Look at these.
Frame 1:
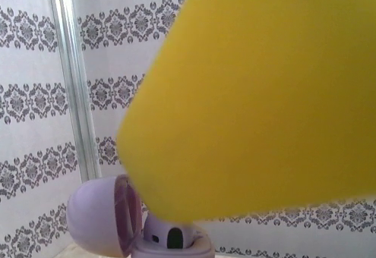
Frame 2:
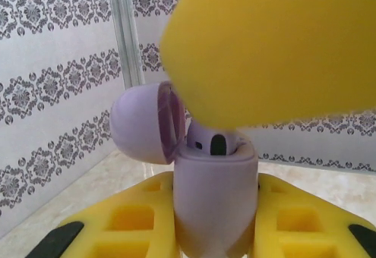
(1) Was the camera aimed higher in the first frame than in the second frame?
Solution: Yes
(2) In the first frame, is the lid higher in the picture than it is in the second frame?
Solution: No
